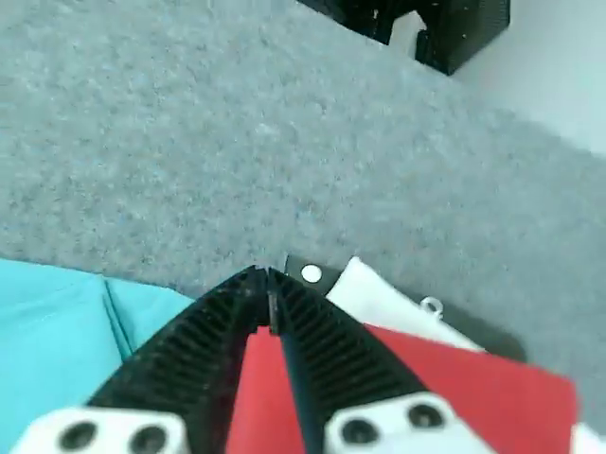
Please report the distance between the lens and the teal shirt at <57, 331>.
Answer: About 216 millimeters from the camera.
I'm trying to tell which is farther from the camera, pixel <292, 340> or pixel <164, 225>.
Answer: Farther: pixel <164, 225>
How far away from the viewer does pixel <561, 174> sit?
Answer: The camera is 339 millimeters from pixel <561, 174>.
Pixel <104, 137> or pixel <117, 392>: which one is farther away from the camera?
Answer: Pixel <104, 137>, by depth.
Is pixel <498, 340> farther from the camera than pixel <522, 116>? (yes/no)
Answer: No.
